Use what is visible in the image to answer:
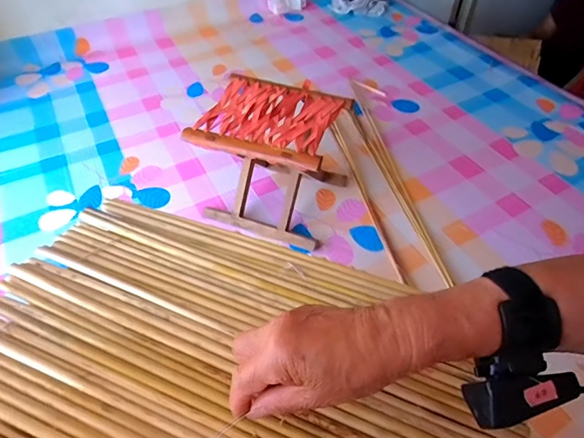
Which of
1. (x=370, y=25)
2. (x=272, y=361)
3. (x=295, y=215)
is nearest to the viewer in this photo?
(x=272, y=361)

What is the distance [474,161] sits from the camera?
1023 mm

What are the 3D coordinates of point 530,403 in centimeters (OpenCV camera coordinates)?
(15.6, 12.0, 26.8)

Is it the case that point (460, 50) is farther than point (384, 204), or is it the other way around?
point (460, 50)

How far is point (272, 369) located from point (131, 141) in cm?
103.9

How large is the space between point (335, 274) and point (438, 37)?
47.93 inches

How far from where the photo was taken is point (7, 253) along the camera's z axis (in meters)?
0.904

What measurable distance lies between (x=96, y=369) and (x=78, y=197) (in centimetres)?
80.6

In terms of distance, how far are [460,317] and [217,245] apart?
0.832ft

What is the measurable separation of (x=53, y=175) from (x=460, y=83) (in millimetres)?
1211

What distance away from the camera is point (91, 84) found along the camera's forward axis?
4.244ft

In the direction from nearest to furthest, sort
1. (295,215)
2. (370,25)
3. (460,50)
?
(295,215) → (460,50) → (370,25)

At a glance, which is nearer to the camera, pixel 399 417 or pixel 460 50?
pixel 399 417

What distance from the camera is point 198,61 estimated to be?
1371 mm

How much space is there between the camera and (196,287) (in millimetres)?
394

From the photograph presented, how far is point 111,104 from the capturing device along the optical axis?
124.3cm

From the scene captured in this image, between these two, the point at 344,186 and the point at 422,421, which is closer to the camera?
the point at 422,421

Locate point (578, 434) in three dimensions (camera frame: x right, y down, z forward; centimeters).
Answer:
(44.1, 33.2, 63.3)

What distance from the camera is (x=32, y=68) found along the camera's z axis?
1343mm

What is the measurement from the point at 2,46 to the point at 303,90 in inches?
42.75

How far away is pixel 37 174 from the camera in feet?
3.478

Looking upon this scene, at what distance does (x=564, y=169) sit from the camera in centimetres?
99.3

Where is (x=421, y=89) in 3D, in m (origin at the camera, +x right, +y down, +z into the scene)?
(0.391, -0.393, 1.240)
